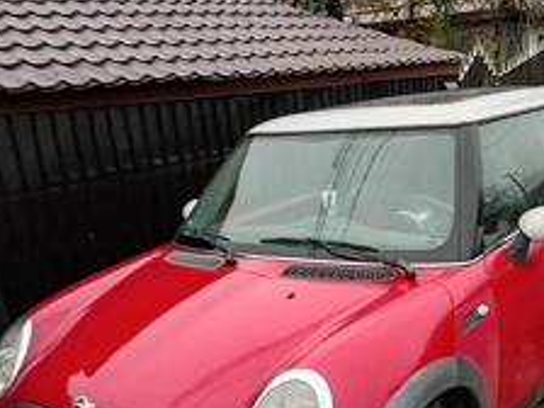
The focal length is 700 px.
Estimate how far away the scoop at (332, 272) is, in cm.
229.8
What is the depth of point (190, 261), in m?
2.675
